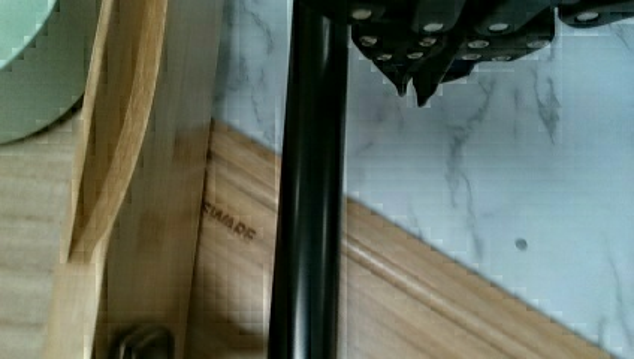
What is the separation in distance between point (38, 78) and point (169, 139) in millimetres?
58

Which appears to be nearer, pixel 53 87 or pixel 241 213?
pixel 53 87

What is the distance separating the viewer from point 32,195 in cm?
20.4

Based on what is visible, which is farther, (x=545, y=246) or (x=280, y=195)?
(x=545, y=246)

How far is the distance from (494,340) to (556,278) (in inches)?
2.08

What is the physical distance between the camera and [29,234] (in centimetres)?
20.0

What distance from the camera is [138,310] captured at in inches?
5.44

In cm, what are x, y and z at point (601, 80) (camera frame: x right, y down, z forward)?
(16.0, -5.5, 26.7)

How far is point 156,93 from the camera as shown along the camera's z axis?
0.475ft

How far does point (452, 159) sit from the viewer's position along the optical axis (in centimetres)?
25.0

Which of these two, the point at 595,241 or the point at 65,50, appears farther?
the point at 595,241

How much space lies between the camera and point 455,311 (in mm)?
215

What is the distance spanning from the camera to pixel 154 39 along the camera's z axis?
0.480 ft

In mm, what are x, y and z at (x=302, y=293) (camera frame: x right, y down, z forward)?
(-7, 37, 143)

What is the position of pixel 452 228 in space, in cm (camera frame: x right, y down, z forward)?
(6.7, 2.8, 24.1)

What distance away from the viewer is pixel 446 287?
0.22 metres

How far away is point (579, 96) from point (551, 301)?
11.7cm

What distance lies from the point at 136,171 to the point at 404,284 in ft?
0.44

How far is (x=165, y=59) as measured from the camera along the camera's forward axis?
0.15m

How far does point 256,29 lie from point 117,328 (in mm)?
189

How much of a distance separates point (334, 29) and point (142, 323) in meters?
0.12

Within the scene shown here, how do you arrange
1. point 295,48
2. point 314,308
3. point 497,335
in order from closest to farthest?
1. point 314,308
2. point 295,48
3. point 497,335

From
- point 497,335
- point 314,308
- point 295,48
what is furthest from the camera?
point 497,335
